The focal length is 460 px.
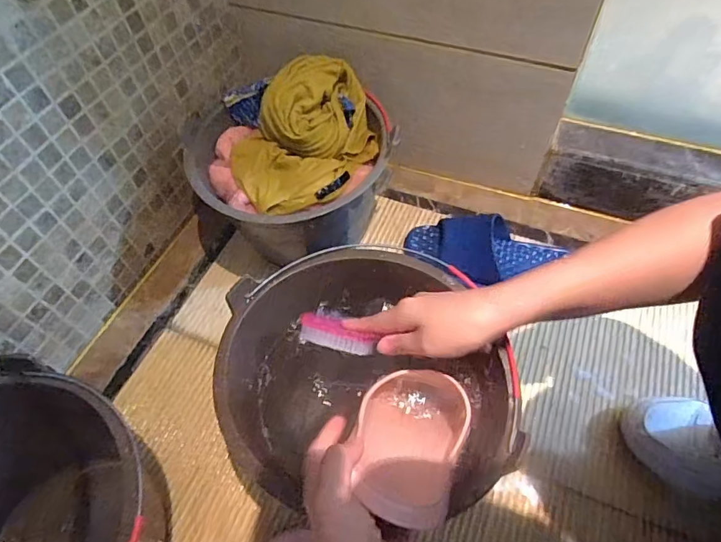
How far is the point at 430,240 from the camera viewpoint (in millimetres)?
733

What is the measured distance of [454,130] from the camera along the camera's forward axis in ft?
2.50

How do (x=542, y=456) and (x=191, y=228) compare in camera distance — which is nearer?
(x=542, y=456)

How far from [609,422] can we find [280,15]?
751 millimetres

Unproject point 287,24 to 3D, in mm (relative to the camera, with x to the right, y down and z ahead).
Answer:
(-115, -391, 731)

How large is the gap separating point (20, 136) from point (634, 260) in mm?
617

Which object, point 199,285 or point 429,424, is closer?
point 429,424

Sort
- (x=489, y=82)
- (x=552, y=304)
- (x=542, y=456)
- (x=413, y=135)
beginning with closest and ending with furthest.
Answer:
(x=552, y=304), (x=542, y=456), (x=489, y=82), (x=413, y=135)

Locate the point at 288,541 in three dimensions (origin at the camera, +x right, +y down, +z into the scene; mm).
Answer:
(-78, 295, 503)

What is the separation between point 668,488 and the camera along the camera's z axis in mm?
520

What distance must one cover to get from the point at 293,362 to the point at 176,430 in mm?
203

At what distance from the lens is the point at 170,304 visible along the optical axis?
723 mm

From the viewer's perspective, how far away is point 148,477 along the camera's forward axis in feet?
1.82

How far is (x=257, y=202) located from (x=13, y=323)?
1.063ft

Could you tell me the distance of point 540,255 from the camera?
0.71m

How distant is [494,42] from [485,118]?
12.6 centimetres

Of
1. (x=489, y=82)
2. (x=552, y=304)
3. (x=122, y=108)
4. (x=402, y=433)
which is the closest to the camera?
(x=552, y=304)

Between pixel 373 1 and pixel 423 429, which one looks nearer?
pixel 423 429

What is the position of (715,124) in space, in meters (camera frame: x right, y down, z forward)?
(0.517, -0.213, 0.654)

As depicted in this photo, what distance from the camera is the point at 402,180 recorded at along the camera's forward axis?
86.4cm

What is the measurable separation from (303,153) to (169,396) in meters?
0.37

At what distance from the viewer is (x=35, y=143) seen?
1.701ft

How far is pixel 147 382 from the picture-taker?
24.61 inches
